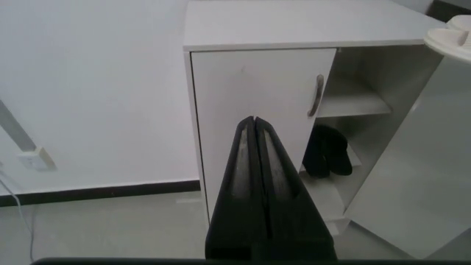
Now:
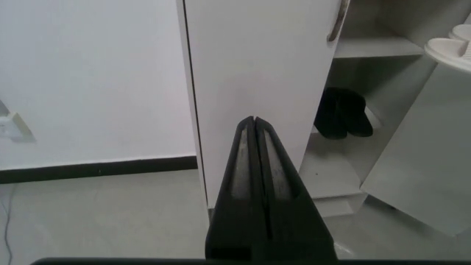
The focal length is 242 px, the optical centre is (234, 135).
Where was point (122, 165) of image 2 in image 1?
[132, 188]
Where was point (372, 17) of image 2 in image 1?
[353, 69]
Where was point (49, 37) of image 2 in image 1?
[76, 89]
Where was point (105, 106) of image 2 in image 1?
[120, 141]
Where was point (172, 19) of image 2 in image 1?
[181, 74]
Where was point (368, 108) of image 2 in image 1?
[350, 147]
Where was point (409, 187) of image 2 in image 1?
[384, 217]
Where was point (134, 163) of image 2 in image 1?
[143, 187]
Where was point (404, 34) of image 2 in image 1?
[378, 93]
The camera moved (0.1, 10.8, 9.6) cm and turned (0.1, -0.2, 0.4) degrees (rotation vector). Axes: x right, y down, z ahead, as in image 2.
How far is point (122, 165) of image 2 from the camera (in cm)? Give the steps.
Match in image 1: (132, 188)
Lens distortion: small
Without the rotation = (132, 188) rotated by (-0.1, 0.2, -0.4) degrees = (133, 189)
Shift in y = 189 − 165 = 24 px
Pixels from centre = 189 − 135 = 54 px
Depth = (focal length × move down − pixels from centre × move ahead) / shift = (242 × 10.8 − 54 × 9.6) / 24 = (2613.6 − 518.4) / 24 = 2095.2 / 24 = 87.3 cm
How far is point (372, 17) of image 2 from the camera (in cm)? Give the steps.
Match in image 1: (353, 69)
Lens distortion: small
Without the rotation = (353, 69) rotated by (-0.1, 0.2, -0.4) degrees = (354, 69)
Shift in y = 69 − 17 = 52 px
Pixels from centre = 69 − 135 = -66 px
Depth = (focal length × move down − pixels from centre × move ahead) / shift = (242 × 10.8 − (-66) × 9.6) / 52 = (2613.6 − (-633.6)) / 52 = 3247.2 / 52 = 62.4 cm
